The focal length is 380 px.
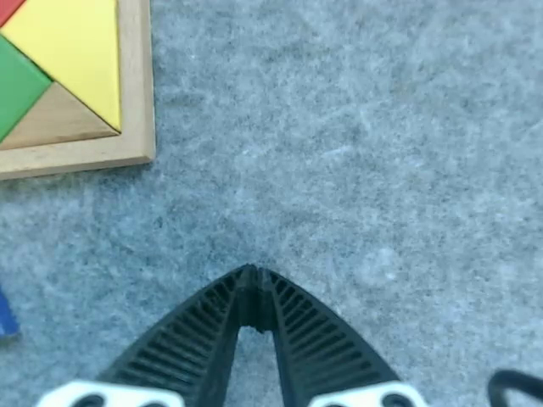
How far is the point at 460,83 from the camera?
140mm

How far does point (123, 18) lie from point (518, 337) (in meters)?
0.18

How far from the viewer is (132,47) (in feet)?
0.48

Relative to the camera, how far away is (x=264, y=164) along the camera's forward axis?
143 mm

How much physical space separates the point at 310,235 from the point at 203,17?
9.8cm

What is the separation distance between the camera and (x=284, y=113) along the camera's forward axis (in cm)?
14.6

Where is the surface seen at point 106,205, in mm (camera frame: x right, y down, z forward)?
(-67, 1, 147)

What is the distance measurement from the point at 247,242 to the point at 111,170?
0.06 meters

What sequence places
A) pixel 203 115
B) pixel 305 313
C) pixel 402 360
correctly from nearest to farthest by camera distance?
pixel 305 313 → pixel 402 360 → pixel 203 115

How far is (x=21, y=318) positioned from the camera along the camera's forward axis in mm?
144

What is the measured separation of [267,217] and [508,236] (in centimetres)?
8.3

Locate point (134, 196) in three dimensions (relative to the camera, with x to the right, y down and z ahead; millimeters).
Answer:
(-56, -3, 147)

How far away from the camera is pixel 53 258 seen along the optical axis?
5.76 inches

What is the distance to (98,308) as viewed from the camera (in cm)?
14.1

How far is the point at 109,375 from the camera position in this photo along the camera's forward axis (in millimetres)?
81

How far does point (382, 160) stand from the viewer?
13.9 cm

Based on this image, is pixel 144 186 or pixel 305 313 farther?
pixel 144 186

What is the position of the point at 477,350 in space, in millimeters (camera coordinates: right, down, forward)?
(65, 48, 127)

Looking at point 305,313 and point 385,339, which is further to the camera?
point 385,339

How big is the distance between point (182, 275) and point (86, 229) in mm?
42

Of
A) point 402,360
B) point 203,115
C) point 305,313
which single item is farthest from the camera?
point 203,115

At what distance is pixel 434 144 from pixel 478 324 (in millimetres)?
63
